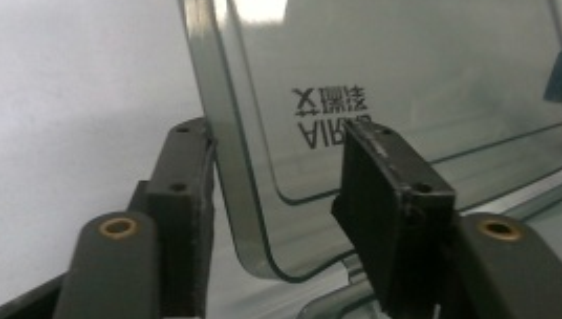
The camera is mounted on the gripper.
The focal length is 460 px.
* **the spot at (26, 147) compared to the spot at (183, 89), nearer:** the spot at (26, 147)
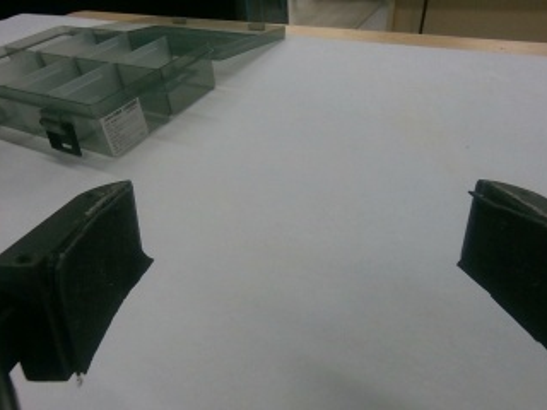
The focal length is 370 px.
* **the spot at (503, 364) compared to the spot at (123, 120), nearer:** the spot at (503, 364)
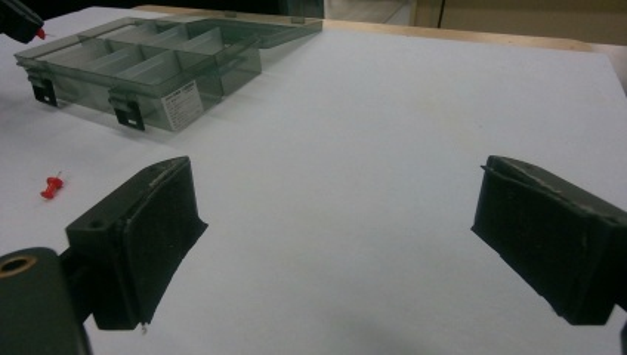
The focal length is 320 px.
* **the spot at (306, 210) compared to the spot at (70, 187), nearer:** the spot at (306, 210)
